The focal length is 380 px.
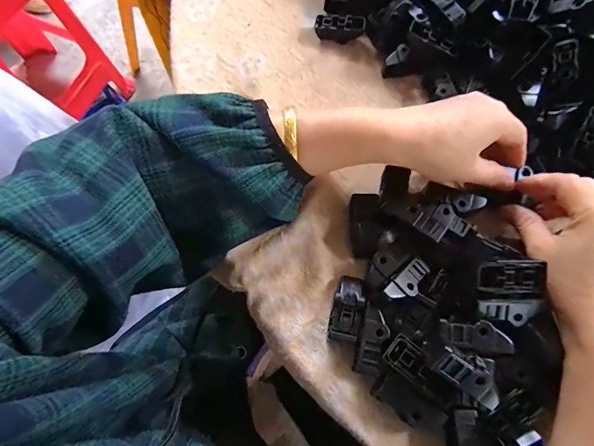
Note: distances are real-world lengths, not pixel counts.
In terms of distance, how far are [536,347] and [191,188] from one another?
258 millimetres

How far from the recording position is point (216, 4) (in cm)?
38.5

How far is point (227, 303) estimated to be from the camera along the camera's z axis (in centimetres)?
49.7

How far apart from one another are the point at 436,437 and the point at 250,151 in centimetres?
23.2

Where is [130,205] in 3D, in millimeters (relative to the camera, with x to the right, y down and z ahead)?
(-103, -11, 242)

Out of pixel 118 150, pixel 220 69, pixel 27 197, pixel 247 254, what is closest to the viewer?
pixel 27 197

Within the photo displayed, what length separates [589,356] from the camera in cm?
22.5

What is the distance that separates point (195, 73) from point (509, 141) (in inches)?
10.83

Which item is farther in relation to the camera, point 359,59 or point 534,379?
point 359,59

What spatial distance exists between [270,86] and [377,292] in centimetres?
20.7

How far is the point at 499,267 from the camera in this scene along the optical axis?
247 mm

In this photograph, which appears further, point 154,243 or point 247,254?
point 247,254

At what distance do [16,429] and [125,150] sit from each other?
6.27 inches

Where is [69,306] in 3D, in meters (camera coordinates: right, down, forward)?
(-0.130, 0.048, 0.224)

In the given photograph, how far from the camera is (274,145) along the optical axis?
10.30 inches

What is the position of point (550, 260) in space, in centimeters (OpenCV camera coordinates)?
(17.0, 2.5, 25.2)

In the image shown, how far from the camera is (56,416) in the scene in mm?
191

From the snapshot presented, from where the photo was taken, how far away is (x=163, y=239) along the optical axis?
260 millimetres

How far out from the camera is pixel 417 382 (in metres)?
0.239

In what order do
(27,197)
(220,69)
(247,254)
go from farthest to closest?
(220,69) → (247,254) → (27,197)

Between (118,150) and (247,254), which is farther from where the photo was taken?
(247,254)

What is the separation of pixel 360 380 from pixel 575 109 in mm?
277

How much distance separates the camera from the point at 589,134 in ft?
0.986
